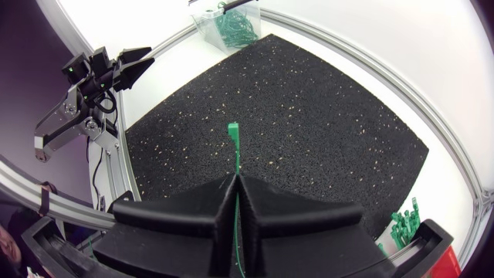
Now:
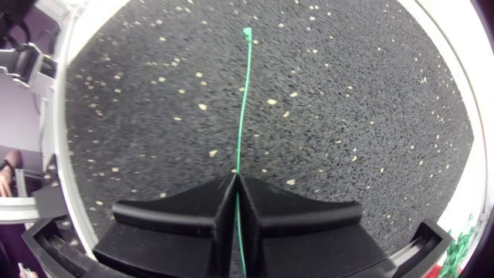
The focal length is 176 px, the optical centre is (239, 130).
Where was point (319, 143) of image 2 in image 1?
[293, 177]
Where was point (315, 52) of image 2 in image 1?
[291, 136]
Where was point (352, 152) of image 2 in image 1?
[310, 180]
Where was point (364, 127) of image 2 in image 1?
[316, 167]
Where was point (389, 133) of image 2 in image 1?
[332, 168]
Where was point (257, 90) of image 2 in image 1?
[264, 158]
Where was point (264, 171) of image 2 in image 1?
hidden
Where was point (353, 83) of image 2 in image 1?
[310, 148]
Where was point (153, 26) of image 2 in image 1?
[204, 120]
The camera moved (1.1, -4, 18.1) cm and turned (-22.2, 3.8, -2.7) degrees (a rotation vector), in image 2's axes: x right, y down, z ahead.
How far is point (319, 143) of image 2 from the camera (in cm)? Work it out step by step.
Same point in image 1: (293, 177)
Lens distortion: too large to triangulate
Depth by eye ≈ 13.0 cm
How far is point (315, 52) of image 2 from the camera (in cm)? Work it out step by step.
Same point in image 1: (291, 136)
Lens distortion: too large to triangulate
Depth by eye ≈ 14.3 cm
